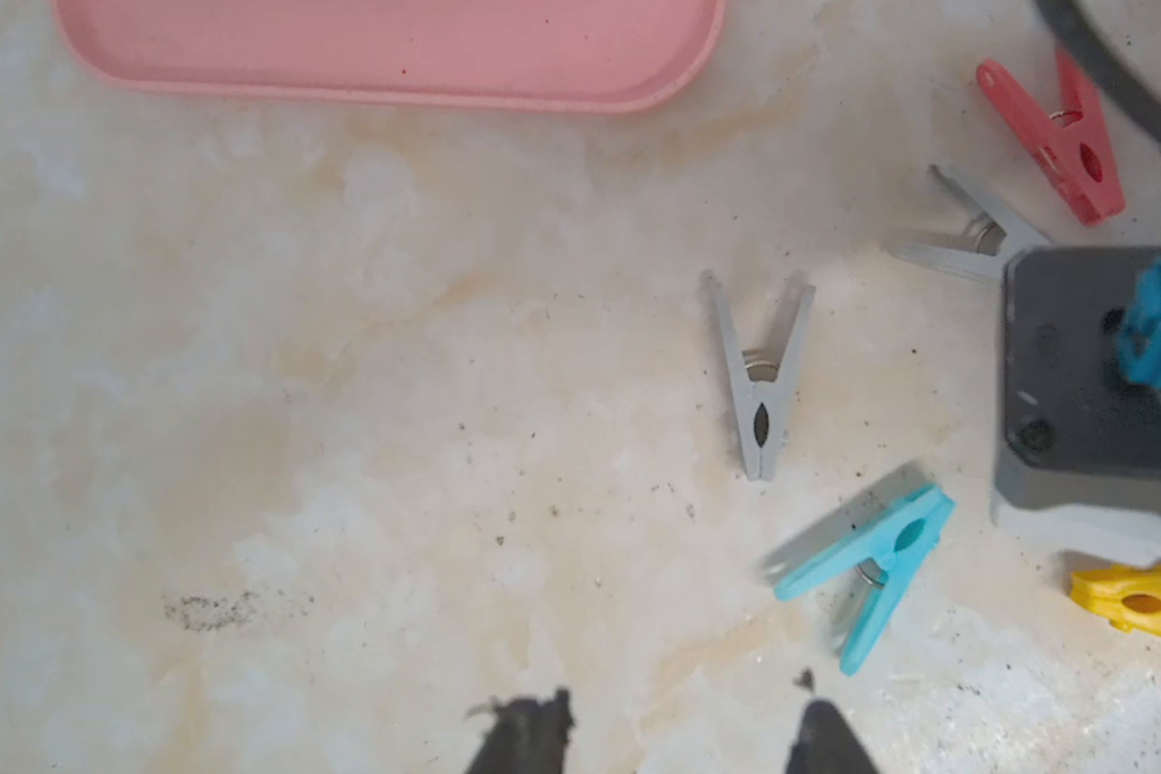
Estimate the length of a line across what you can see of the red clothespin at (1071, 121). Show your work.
Real span ≈ 2.5 cm
Endpoints: (1030, 153), (1100, 101)
Apparent span = √((1100 − 1030)² + (153 − 101)²) = 87 px
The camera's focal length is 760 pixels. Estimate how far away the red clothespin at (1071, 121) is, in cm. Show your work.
Distance from the camera = focal length × real span ÷ apparent span = 760 × 2.5 ÷ 87 = 21.8 cm
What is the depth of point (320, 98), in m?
0.247
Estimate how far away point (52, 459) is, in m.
0.248
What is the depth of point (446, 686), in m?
0.231
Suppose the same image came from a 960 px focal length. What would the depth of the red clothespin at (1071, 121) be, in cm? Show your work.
Distance from the camera = focal length × real span ÷ apparent span = 960 × 2.5 ÷ 87 = 27.6 cm
